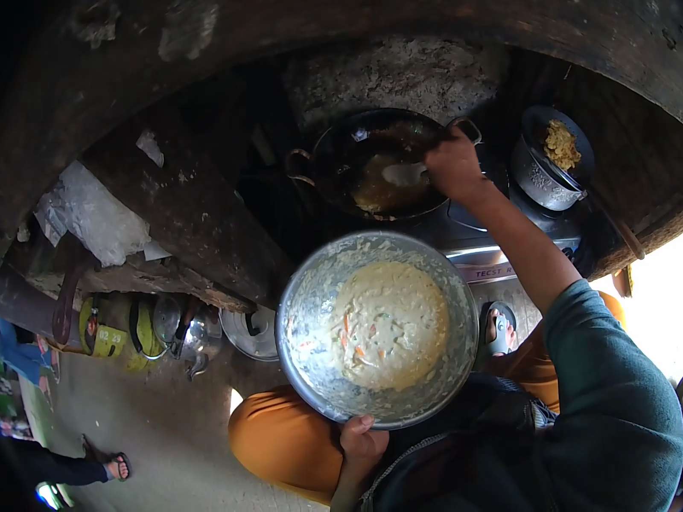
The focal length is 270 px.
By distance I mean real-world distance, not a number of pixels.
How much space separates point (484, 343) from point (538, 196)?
0.377 metres

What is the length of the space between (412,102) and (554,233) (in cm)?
49.7

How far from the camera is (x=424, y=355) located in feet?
1.056

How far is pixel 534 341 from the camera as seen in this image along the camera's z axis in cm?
30.4

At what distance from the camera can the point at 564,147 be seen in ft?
1.223

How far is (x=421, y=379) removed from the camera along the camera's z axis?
1.011 feet

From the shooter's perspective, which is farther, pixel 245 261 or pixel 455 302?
pixel 455 302

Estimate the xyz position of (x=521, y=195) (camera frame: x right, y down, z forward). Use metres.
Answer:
(0.401, -0.137, 0.481)

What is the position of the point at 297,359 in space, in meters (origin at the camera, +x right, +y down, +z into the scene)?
(-0.052, 0.118, 0.283)

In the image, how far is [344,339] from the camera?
34.5cm

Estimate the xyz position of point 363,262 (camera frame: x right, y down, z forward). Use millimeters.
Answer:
(31, 9, 372)

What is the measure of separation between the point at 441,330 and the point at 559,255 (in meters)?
0.183

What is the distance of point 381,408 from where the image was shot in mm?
274

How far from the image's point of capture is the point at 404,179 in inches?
18.46

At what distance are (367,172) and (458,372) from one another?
415 mm

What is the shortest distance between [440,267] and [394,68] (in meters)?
0.534

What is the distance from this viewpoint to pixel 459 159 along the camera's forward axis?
287 mm

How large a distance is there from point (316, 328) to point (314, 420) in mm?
125

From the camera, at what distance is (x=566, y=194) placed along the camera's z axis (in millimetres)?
381
